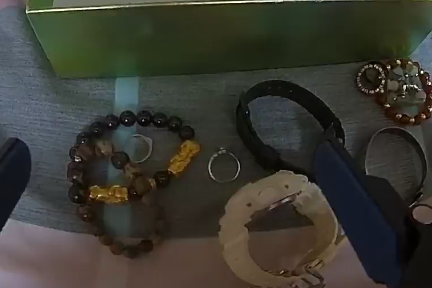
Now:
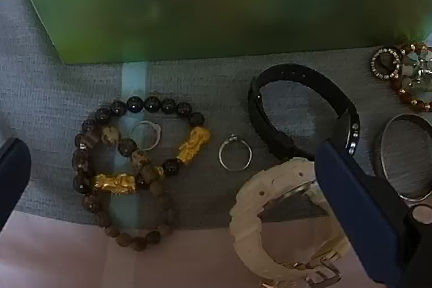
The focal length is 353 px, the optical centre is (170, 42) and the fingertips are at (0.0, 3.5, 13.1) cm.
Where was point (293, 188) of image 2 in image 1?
[279, 199]
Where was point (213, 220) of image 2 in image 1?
[203, 229]
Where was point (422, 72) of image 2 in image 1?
[407, 86]
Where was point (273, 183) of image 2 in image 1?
[260, 194]
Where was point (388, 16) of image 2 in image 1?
[375, 33]
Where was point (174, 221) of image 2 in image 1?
[165, 230]
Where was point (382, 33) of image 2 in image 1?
[368, 49]
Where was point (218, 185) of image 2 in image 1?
[207, 196]
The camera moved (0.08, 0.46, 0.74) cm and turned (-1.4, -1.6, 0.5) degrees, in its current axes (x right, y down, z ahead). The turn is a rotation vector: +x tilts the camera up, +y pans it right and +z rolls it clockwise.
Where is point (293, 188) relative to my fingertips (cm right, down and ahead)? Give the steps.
In image 1: (279, 199)
Lens distortion: too large to triangulate
Depth ≈ 13.7 cm
Right of the camera ≈ 5.3 cm
Down from the camera ≈ 6.4 cm
Offset = (right, down, depth) - fingertips = (5.3, 6.4, 13.7) - (0.0, 3.5, 13.1) = (5.3, 2.9, 0.6) cm
Is that point where the fingertips would close? no
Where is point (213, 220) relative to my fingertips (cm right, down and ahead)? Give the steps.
In image 1: (203, 229)
Lens distortion: too large to triangulate
Depth ≈ 17.1 cm
Right of the camera ≈ 2.3 cm
Down from the camera ≈ 9.6 cm
Offset = (right, down, depth) - fingertips = (2.3, 9.6, 17.1) - (0.0, 3.5, 13.1) = (2.3, 6.1, 4.0) cm
Is that point where the fingertips would close? no
